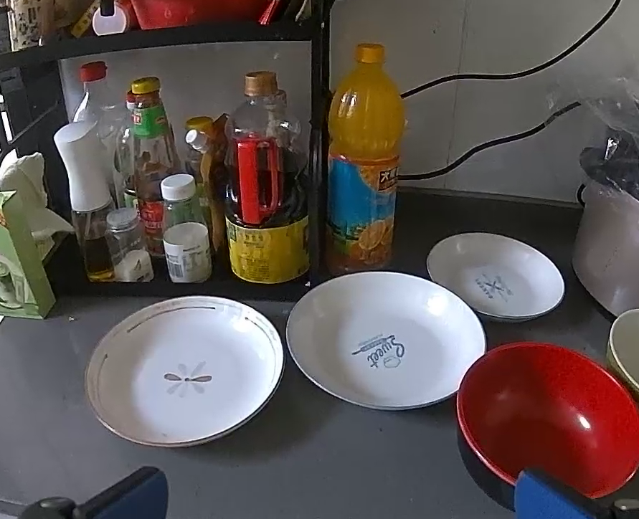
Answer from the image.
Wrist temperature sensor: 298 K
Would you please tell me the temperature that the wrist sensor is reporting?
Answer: The wrist sensor is reporting a temperature of 298 K.
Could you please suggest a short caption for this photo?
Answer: Dishes and bottles on a kitchen counter
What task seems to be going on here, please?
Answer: The grippers appear to be getting ready to handle or arrange the dishes on the counter.
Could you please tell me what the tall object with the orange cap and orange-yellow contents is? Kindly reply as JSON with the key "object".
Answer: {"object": "bottle"}
Let me know the depth of the spot at (554,208).
Answer: 774 millimetres or so.
Given the bottle rack at (178,31) and the spot at (87,330), return the one closer to the camera.
Answer: The bottle rack at (178,31) is closer.
